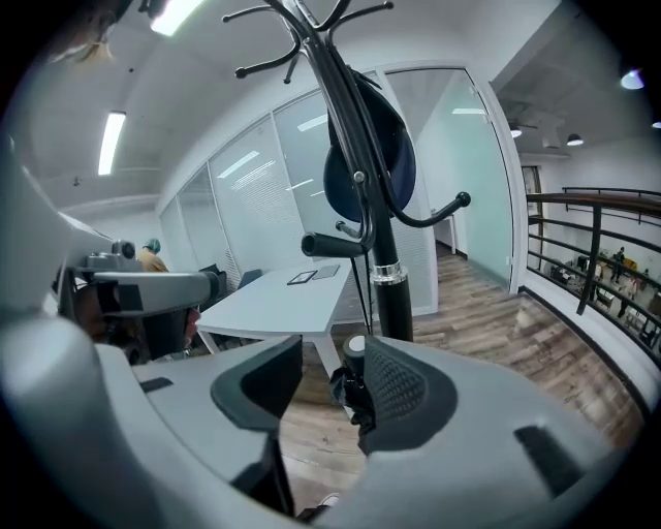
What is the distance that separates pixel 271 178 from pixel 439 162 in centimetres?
238.2

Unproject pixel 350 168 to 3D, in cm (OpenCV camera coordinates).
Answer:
(2.2, -10.8, 17.1)

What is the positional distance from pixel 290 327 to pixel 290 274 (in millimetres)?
771

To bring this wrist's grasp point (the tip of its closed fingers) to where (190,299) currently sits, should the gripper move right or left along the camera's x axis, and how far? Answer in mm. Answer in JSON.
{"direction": "left", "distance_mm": 98}

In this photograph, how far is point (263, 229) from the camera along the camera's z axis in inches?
62.85

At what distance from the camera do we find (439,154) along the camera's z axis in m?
1.769

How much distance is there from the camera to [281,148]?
4.244 ft

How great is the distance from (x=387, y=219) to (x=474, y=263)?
8.042 feet

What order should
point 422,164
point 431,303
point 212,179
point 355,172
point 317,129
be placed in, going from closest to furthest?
point 355,172
point 317,129
point 431,303
point 212,179
point 422,164

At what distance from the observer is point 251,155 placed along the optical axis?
139.9cm

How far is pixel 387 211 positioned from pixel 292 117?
5.624ft

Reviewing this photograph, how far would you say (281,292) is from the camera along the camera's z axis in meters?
0.908

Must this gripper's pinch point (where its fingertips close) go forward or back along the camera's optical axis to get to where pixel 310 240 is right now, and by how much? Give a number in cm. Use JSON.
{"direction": "back", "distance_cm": 2.1}

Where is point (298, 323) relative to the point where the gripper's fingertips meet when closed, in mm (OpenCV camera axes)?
(-113, 183, 431)

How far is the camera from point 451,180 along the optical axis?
1733 millimetres

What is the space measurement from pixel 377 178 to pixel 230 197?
2.050m

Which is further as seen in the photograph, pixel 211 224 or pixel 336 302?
pixel 211 224

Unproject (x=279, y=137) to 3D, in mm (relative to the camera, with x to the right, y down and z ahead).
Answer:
(-520, -1201, 1268)

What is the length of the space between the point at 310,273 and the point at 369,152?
1019 mm

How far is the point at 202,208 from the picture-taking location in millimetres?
1842

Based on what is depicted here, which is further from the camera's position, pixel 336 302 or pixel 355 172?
pixel 336 302

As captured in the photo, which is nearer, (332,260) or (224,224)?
(332,260)

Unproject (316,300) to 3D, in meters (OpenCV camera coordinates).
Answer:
(-0.070, 0.186, 0.690)

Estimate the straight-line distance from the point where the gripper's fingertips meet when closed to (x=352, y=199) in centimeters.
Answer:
18.9

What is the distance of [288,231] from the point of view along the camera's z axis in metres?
1.517

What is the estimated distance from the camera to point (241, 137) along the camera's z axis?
54.02 inches

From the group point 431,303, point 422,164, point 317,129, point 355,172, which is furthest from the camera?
point 422,164
